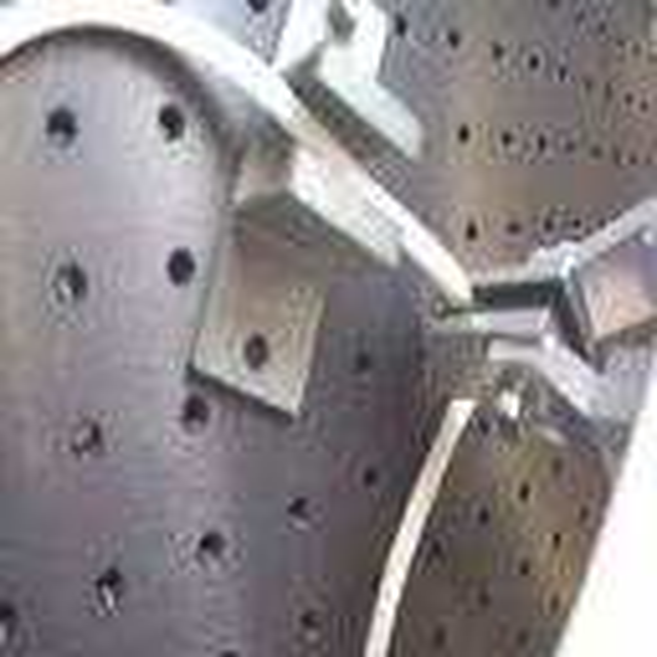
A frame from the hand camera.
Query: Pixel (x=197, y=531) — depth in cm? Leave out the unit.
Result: 12
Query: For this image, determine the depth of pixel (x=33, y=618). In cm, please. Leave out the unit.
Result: 9
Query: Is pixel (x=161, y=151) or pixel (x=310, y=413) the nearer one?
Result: pixel (x=161, y=151)
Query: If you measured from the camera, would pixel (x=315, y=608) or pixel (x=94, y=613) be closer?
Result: pixel (x=94, y=613)
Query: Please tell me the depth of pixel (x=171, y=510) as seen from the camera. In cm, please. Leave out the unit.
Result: 11
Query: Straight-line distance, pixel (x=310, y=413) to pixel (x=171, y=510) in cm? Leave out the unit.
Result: 4
